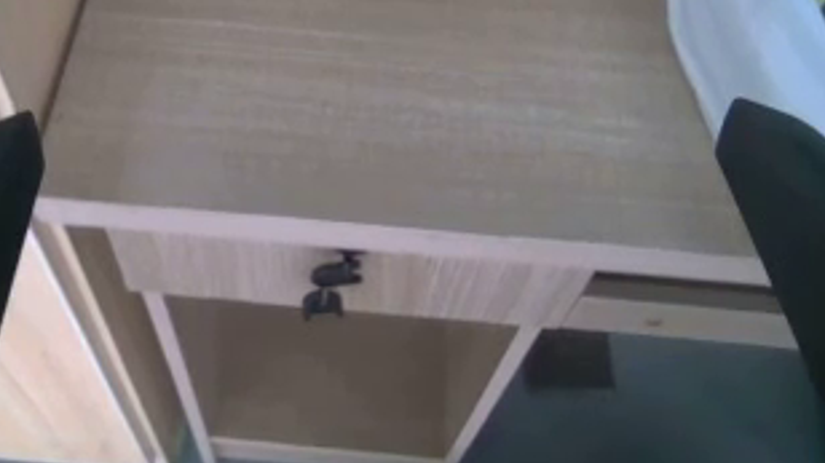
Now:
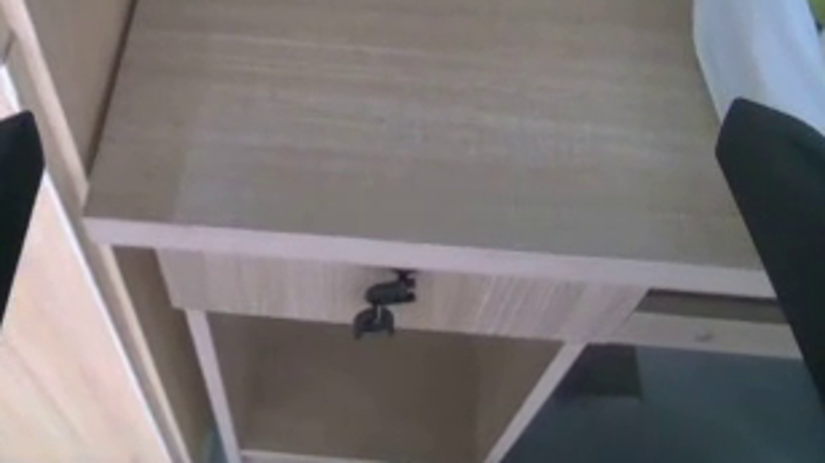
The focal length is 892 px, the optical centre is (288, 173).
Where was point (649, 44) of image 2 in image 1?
[601, 30]
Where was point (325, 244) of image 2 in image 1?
[270, 225]
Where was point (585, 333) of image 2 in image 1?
[537, 317]
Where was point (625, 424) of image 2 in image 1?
[596, 414]
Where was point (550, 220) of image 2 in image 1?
[494, 203]
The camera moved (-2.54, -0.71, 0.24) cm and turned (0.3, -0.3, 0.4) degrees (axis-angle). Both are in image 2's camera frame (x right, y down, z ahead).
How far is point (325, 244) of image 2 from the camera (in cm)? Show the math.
Match in image 1: (270, 225)
Lens distortion: small
Corrected for the turn = (270, 225) rotated by (-0.3, 0.3, -0.4) degrees = (275, 230)
Parallax in x = 275 - 325 = -50 px
Pixels from centre = 275 - 288 = -13 px
Depth = (focal length * move right - pixels from centre * move ahead) / parallax = (892 * (-2.54) - (-13) * 0.24) / (-50) = (-2265.68 - (-3.12)) / (-50) = -2262.56 / (-50) = 45.3 cm
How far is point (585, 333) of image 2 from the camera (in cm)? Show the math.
Match in image 1: (537, 317)
Lens distortion: small
Corrected for the turn = (537, 317) rotated by (-0.3, 0.3, -0.4) degrees = (543, 320)
Parallax in x = 543 - 585 = -42 px
Pixels from centre = 543 - 288 = 255 px
Depth = (focal length * move right - pixels from centre * move ahead) / parallax = (892 * (-2.54) - 255 * 0.24) / (-42) = (-2265.68 - 61.2) / (-42) = -2326.88 / (-42) = 55.4 cm
